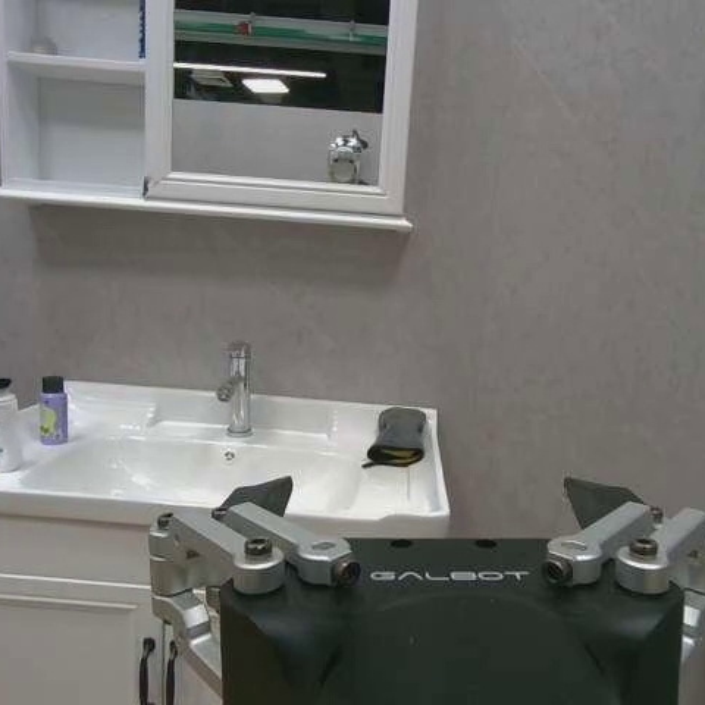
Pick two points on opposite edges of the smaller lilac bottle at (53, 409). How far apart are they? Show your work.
Physical size ≈ 11.9 cm
Opposite edges: (53, 376), (53, 444)
Apparent size = 444 - 376 = 68 px
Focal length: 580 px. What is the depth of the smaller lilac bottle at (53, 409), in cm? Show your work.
Distance = focal length · physical size / apparent size = 580 · 11.9 / 68 = 101.5 cm
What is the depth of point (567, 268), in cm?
110.9
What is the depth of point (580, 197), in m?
1.085
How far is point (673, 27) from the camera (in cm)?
102.7
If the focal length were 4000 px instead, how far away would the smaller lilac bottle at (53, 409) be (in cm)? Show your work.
Distance = focal length · physical size / apparent size = 4000 · 11.9 / 68 = 700.0 cm
